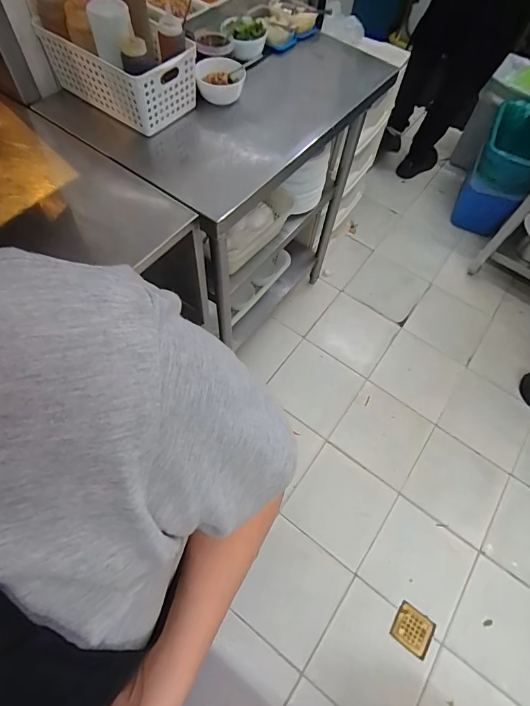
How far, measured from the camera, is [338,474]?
1.335m

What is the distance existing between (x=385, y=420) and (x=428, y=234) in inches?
38.48

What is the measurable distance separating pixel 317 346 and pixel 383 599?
0.874 meters

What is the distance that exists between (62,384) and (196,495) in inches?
3.72

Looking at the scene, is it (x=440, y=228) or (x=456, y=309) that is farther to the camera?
(x=440, y=228)

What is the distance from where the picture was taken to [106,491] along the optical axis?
15.2 cm

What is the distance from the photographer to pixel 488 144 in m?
1.584

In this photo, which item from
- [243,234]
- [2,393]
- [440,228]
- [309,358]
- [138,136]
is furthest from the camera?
[440,228]

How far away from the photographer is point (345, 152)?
3.632 ft

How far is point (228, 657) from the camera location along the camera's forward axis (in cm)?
107.1

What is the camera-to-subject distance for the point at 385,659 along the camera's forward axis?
1088 mm

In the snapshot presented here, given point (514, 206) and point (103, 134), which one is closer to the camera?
point (103, 134)

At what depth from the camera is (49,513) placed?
149 mm

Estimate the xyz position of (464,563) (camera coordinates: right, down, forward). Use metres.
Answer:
(0.625, 0.661, 1.207)

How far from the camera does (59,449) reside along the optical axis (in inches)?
5.47

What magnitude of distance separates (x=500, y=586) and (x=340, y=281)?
120.7cm

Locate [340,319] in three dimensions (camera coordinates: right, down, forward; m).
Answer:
(0.314, -0.141, 1.595)

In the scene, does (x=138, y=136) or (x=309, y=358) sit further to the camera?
(x=309, y=358)

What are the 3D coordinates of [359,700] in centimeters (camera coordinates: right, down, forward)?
(25.6, 94.1, 104.3)

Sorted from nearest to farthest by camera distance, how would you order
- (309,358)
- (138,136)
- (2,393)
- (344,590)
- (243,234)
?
(2,393), (138,136), (243,234), (344,590), (309,358)

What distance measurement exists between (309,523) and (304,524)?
0.016 meters

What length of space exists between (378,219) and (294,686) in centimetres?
180.9

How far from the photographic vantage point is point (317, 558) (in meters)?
1.208
